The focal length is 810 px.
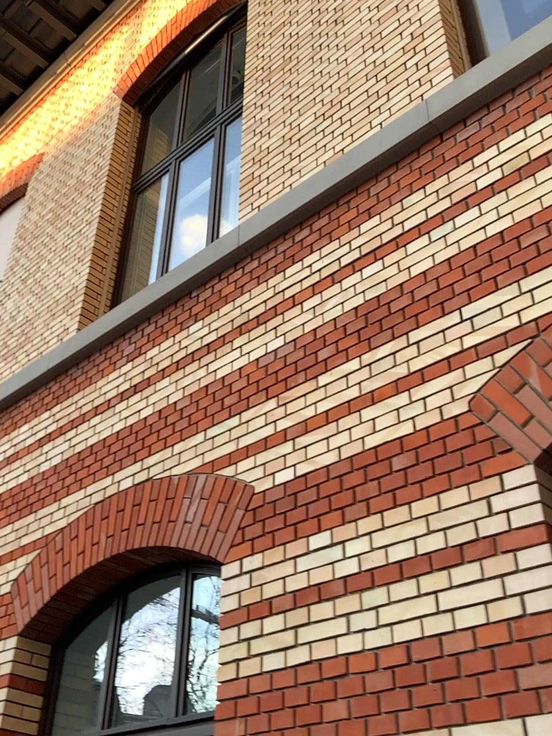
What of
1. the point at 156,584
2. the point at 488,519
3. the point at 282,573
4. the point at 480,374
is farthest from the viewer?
the point at 156,584

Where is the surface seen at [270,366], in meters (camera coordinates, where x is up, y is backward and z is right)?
(0.01, -4.07, -0.03)

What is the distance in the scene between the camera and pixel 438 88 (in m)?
4.00

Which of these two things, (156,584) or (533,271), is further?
(156,584)

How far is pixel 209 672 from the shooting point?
3.47 meters

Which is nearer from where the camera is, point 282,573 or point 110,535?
point 282,573

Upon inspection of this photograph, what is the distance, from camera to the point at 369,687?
114 inches

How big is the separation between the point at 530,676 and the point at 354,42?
12.1 ft

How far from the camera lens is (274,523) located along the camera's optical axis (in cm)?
358

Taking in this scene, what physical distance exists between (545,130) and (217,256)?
2.06m

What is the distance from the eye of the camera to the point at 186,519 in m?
4.04

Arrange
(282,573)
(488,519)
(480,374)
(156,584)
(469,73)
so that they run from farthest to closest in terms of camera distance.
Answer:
1. (156,584)
2. (469,73)
3. (282,573)
4. (480,374)
5. (488,519)

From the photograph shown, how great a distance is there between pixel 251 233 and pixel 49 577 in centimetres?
229

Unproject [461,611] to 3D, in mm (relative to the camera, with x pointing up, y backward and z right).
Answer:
(-819, -2816, 625)

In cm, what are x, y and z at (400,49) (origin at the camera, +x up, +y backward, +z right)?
(181, -453, 71)

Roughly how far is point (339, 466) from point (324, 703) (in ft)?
3.03

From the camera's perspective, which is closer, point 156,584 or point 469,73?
point 469,73

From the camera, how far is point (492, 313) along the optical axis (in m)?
3.26

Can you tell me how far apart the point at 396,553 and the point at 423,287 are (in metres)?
1.18

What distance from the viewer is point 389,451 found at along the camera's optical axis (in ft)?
10.9

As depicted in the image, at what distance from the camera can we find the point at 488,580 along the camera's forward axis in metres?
2.80

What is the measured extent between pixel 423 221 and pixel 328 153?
1.04 meters

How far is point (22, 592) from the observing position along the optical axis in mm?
4814
